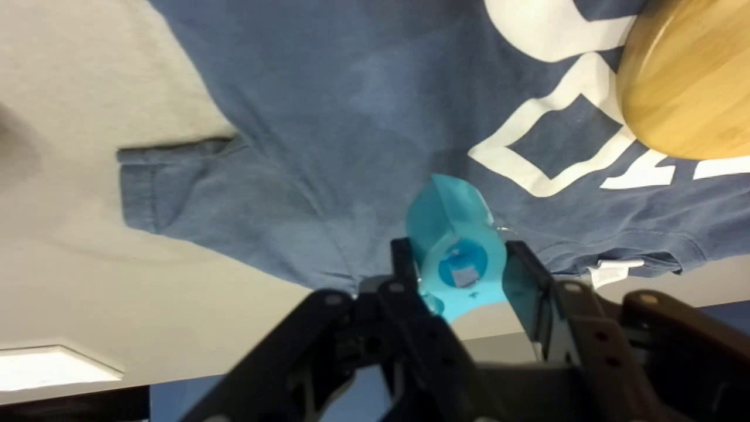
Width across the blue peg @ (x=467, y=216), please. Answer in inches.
1.2 inches.
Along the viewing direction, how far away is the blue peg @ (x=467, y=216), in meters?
0.146 meters.
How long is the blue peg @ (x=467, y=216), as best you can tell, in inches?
2.1 inches.
